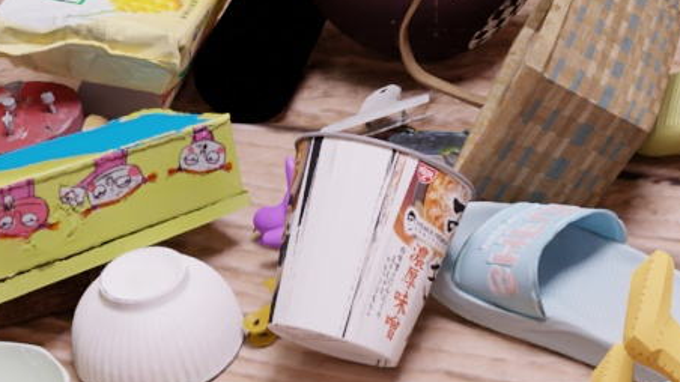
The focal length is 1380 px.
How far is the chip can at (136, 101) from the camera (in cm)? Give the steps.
Edge pixels: (78, 91), (226, 4)
Actual size parallel to the image plane ≈ 15.5 cm
Size in the image = √((226 - 78)² + (91 - 4)²) = 172 px
Depth = focal length × actual size / size in the image = 1380 × 15.5 / 172 = 124.4 cm
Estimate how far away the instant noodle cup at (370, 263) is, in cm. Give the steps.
Edge pixels: (393, 143), (331, 356)
Actual size parallel to the image plane ≈ 14.3 cm
Size in the image = √((393 - 331)² + (356 - 143)²) = 222 px
Depth = focal length × actual size / size in the image = 1380 × 14.3 / 222 = 88.9 cm
